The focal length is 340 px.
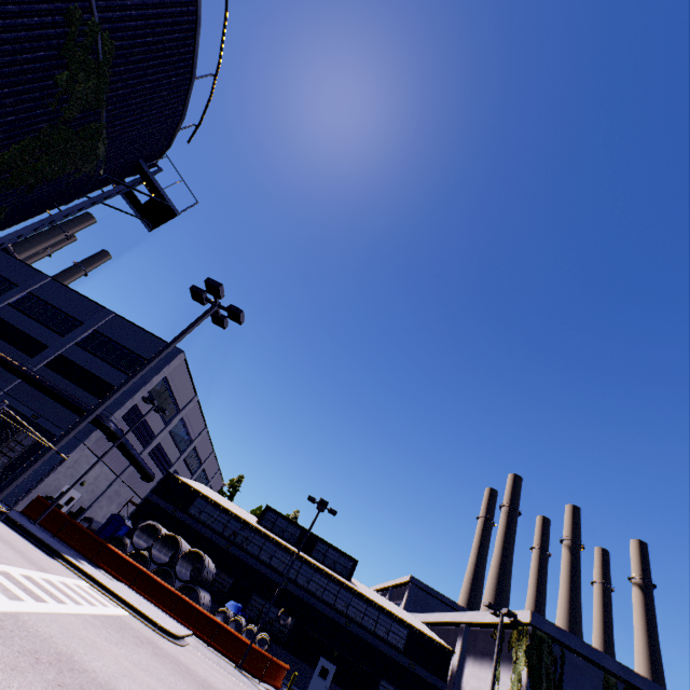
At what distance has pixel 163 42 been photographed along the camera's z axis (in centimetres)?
877

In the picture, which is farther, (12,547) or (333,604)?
(333,604)

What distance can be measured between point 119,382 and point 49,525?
1064cm

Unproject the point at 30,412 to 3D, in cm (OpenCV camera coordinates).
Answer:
(-2358, 506, 2589)

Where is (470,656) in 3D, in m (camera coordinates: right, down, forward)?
(10.43, 25.84, 28.66)

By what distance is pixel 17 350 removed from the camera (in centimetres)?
2869

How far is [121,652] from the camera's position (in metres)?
10.9

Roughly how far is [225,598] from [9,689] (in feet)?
90.6

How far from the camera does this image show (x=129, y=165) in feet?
38.7

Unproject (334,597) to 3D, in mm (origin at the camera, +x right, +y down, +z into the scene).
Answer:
(-892, 22030, 30062)

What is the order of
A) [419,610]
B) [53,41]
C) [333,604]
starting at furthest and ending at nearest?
[419,610] → [333,604] → [53,41]

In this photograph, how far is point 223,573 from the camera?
29.7m

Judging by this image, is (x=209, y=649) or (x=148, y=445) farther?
(x=148, y=445)

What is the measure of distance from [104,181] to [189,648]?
861 inches

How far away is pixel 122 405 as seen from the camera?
27.2 metres

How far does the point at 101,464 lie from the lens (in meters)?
28.5

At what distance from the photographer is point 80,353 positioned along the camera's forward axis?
97.0 feet

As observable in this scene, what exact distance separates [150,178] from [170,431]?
30514mm

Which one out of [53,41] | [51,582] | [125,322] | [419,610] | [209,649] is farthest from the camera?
[419,610]

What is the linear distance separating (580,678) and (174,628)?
83.3 ft

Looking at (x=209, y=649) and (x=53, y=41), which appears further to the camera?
(x=209, y=649)

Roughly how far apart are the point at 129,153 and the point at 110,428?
21.7 metres

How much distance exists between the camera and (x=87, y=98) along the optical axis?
8039 mm
